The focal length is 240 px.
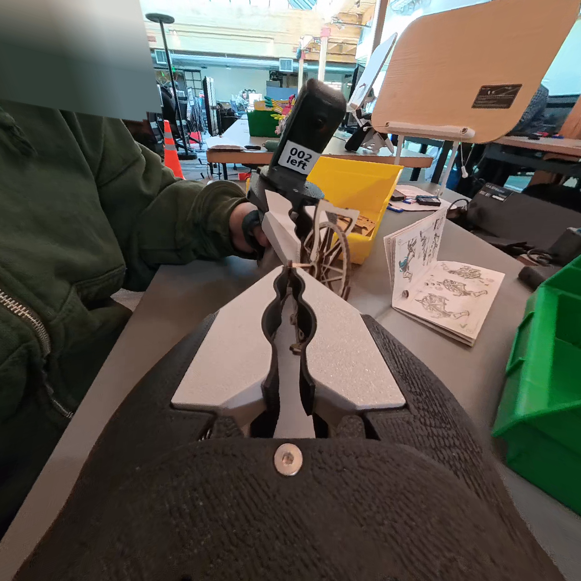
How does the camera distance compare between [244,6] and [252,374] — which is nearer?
[252,374]

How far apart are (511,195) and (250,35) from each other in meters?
6.362

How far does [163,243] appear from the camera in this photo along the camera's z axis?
34.5cm

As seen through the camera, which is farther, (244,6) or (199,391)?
(244,6)

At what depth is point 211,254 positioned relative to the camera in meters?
0.364

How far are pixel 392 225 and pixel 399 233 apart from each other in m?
0.277

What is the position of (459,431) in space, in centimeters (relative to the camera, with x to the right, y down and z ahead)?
(4.1, 3.4, 5.8)

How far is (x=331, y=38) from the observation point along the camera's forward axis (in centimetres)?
495.5

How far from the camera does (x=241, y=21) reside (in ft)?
14.914

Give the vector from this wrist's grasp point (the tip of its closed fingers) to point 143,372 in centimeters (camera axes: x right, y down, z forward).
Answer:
(-13.1, 8.7, 6.5)

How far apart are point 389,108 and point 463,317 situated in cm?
62.8

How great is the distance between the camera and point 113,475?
0.168ft

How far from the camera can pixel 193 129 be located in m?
4.556

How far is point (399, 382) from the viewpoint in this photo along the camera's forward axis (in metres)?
0.070

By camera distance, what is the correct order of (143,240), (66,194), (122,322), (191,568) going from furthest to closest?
(143,240) → (122,322) → (66,194) → (191,568)

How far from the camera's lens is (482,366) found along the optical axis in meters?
0.236

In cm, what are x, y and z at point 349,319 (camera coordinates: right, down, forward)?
(2.3, 1.1, 9.4)

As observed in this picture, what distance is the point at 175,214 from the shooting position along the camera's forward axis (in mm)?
341

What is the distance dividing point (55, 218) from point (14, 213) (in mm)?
30

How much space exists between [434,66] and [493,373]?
27.16 inches

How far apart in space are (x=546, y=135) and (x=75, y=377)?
3029 millimetres

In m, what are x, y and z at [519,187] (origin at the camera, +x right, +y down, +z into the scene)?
(2.530, -1.135, 2.694)

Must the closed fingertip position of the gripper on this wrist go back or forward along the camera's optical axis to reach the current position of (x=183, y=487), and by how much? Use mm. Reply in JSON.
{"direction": "back", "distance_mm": 107}

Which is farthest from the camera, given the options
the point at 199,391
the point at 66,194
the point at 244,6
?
the point at 244,6

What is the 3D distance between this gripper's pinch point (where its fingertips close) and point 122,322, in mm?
230

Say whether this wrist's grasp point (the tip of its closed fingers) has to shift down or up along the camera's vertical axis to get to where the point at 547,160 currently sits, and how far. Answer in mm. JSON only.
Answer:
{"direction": "up", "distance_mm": 761}

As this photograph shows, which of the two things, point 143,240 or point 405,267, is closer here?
point 405,267
